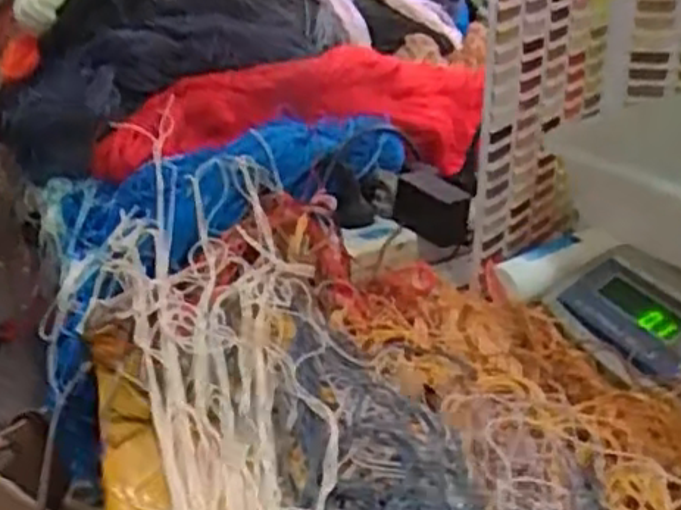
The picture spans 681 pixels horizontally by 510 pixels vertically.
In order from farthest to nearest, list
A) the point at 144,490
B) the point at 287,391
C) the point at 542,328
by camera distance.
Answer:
the point at 542,328, the point at 287,391, the point at 144,490

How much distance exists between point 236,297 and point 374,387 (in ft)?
0.39

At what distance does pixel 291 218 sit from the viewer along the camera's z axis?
0.70m

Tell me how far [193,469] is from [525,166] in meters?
0.36

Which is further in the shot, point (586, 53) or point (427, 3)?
point (427, 3)

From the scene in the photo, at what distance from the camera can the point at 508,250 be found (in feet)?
2.46

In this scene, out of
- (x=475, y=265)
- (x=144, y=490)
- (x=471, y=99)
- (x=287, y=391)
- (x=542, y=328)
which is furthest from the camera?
(x=471, y=99)

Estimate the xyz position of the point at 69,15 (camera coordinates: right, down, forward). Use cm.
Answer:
(-28.6, -25.3, 93.2)

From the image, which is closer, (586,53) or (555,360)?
(555,360)

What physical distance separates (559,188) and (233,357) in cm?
34.4

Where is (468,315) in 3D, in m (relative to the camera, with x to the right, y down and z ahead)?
(0.096, 0.045, 0.674)

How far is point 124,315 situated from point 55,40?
17.21 inches

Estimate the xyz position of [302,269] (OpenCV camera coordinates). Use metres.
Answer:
(-0.030, 0.011, 0.688)

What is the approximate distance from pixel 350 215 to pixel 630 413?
29.9 centimetres

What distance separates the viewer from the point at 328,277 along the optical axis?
68.9 centimetres

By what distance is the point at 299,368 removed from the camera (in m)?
0.61

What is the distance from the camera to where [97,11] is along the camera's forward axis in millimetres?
909

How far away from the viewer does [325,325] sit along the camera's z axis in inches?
25.67

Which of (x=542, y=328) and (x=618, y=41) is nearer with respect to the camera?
(x=542, y=328)

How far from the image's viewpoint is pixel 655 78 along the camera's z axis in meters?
0.78

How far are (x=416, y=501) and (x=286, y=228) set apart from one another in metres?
0.27

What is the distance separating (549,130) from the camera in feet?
2.40

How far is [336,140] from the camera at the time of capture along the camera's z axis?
76.6cm
